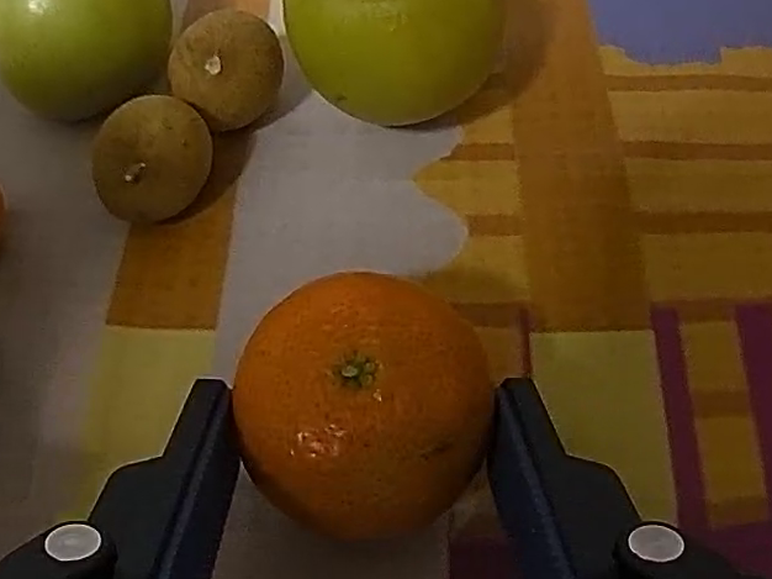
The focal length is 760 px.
> Suppose a light puff of air blows the brownish-yellow round fruit at pixel (225, 62) slightly toward the camera's right. Do the brownish-yellow round fruit at pixel (225, 62) and the orange at pixel (361, 384) end up closer together or further apart?
closer together
> Would it be wrong to say the brownish-yellow round fruit at pixel (225, 62) is in the left half of the picture?
no
> If you slide a sheet of paper down over the printed photo from its top edge, which of the orange at pixel (361, 384) or the brownish-yellow round fruit at pixel (225, 62) gets hidden first?
the brownish-yellow round fruit
